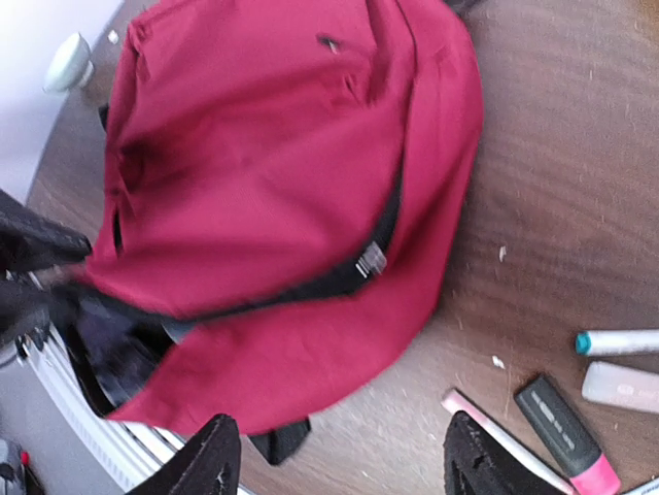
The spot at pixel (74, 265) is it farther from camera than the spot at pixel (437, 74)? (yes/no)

No

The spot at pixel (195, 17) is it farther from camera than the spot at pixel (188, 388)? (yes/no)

Yes

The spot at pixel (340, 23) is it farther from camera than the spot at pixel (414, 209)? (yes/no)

Yes

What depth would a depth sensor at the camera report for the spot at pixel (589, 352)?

16.6 cm

